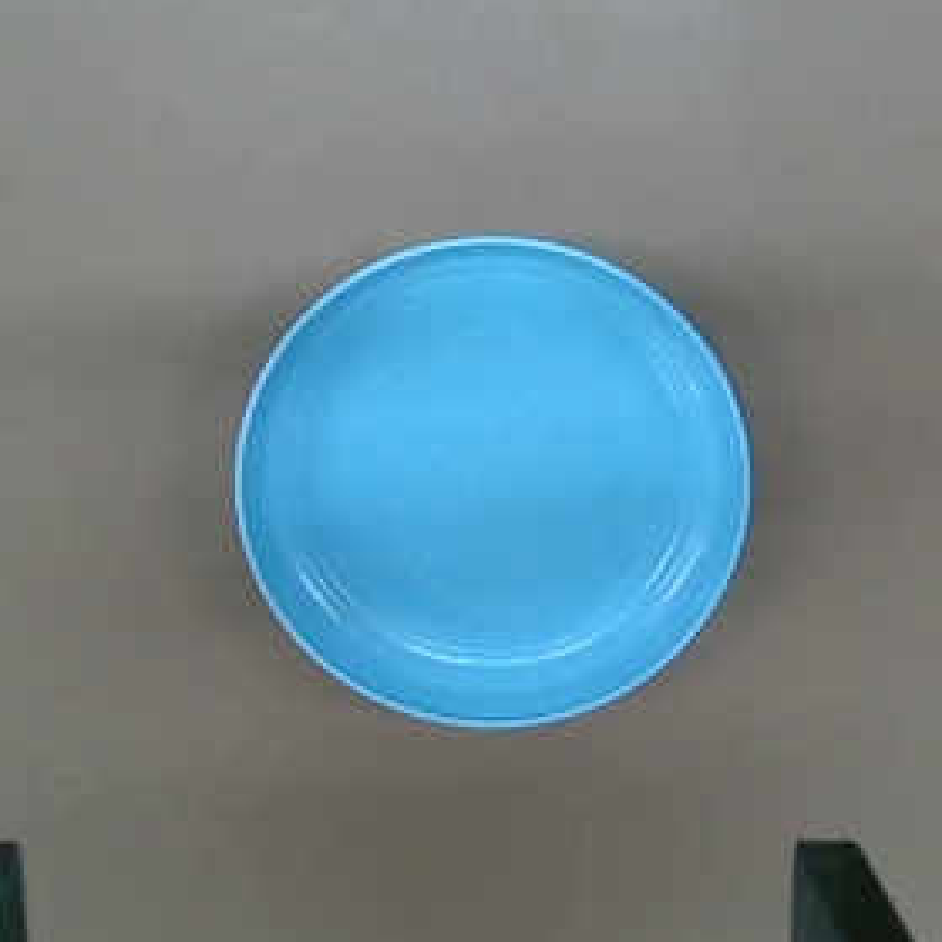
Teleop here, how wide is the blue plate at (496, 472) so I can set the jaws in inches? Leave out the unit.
7.7
